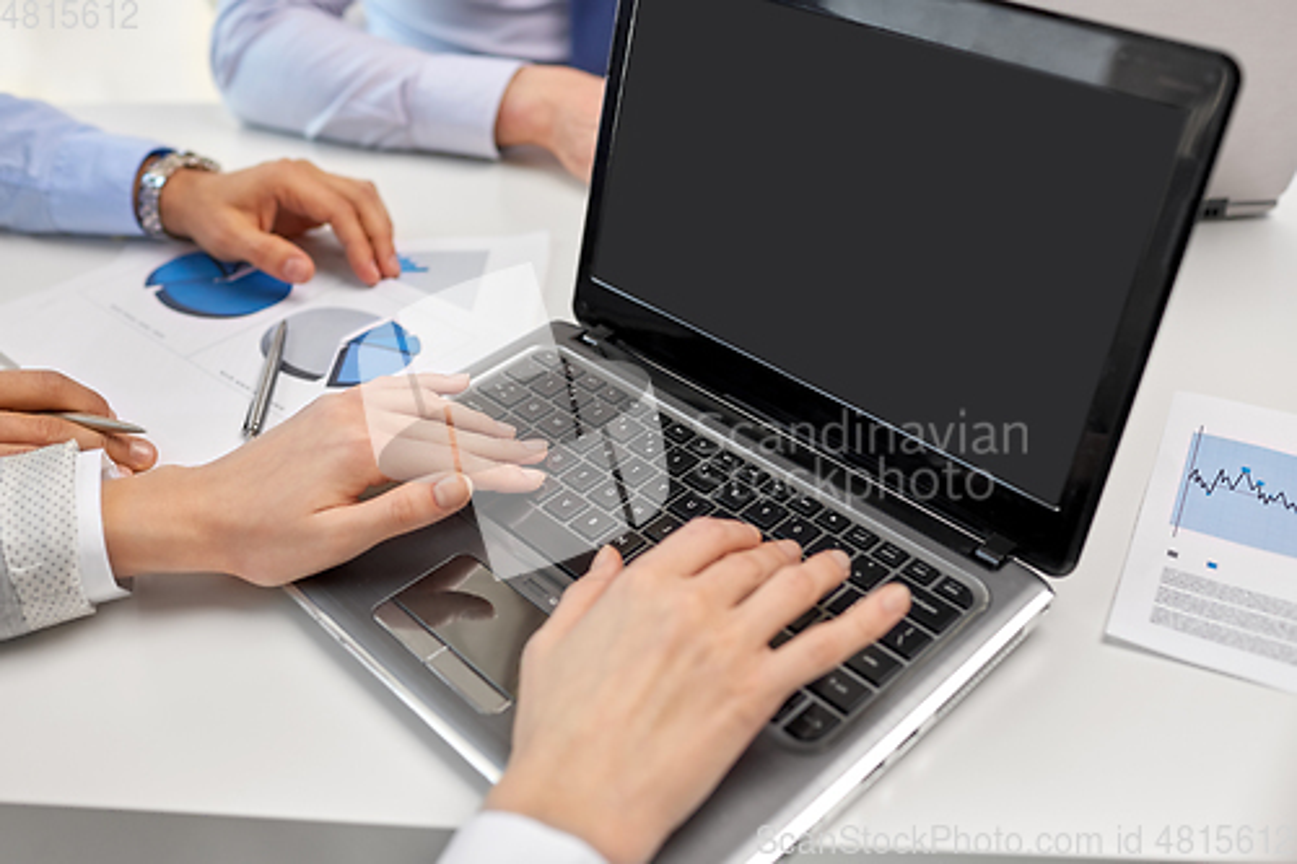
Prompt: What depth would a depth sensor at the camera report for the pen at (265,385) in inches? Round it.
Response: 33

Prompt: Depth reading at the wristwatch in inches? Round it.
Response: 39

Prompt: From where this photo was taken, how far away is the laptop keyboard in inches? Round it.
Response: 29

